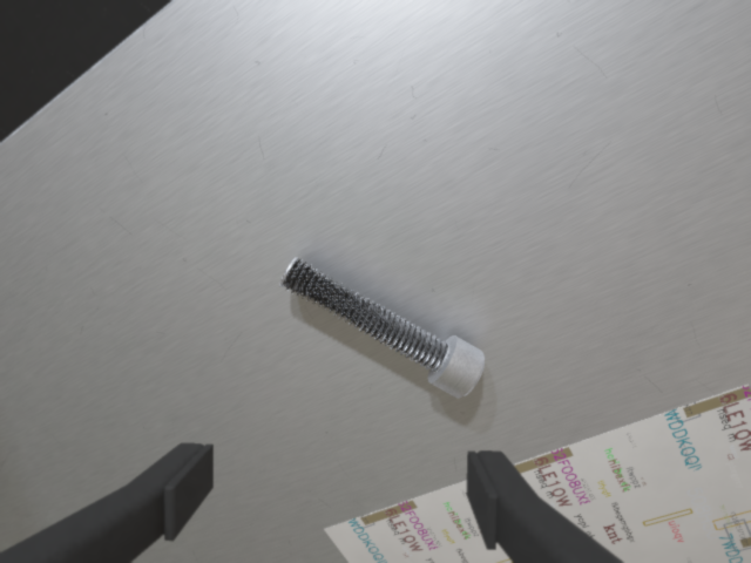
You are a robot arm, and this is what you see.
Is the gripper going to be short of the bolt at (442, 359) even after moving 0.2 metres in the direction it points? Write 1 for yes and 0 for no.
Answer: 0
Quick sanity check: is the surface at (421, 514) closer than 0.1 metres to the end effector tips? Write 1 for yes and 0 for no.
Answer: 0
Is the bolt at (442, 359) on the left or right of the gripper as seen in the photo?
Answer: right
